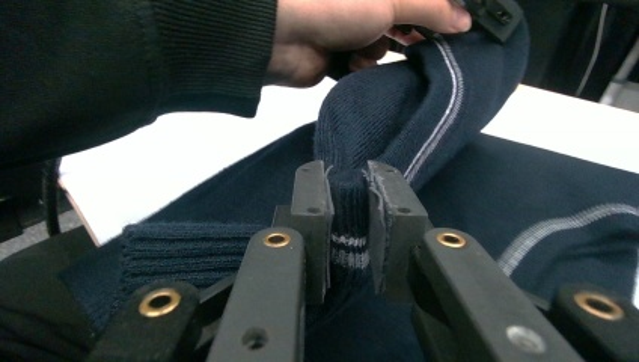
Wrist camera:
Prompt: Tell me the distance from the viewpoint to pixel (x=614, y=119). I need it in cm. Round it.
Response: 38 centimeters

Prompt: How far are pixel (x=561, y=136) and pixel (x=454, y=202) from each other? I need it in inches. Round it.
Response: 8 inches

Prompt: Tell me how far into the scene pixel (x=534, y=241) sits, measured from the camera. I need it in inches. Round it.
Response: 9 inches

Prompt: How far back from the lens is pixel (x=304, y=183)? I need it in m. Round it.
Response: 0.10 meters

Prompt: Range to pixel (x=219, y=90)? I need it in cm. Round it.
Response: 16 centimeters

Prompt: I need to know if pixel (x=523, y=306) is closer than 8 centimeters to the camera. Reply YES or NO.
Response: YES

